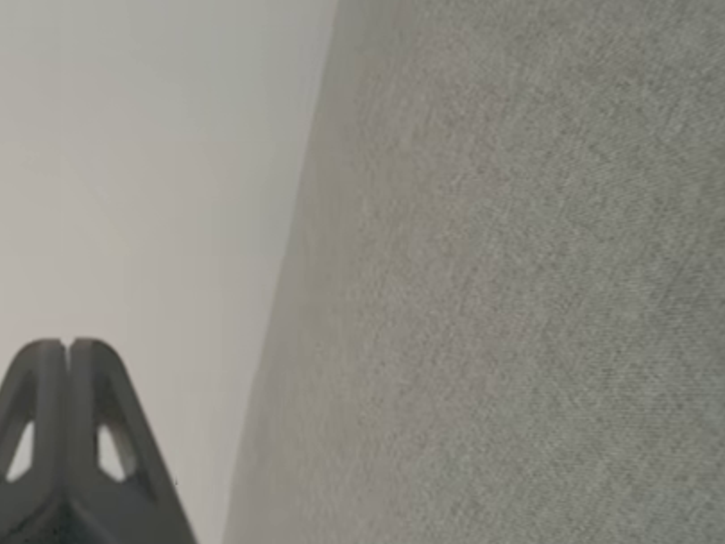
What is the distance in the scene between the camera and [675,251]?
0.195 meters

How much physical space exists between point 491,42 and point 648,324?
90 millimetres

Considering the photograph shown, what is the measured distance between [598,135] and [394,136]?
4.29 inches

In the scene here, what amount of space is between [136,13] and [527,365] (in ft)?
1.194

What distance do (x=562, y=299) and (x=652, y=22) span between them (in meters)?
0.064

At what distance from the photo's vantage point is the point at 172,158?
0.564 metres

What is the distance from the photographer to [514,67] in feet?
0.795

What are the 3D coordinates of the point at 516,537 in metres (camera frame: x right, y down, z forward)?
(0.036, 0.066, 0.250)

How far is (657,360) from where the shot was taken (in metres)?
0.201

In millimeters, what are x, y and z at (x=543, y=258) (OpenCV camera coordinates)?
(40, -3, 235)

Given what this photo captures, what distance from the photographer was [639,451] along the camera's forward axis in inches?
8.14

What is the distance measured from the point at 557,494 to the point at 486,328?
0.046m

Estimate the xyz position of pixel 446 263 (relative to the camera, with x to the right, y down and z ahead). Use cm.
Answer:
(2.3, -0.2, 27.9)

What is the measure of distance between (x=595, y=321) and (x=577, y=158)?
3.6 cm

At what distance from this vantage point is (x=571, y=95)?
222mm

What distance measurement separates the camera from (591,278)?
21.8 centimetres

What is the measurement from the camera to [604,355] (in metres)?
0.215

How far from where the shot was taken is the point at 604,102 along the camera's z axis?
0.212 m
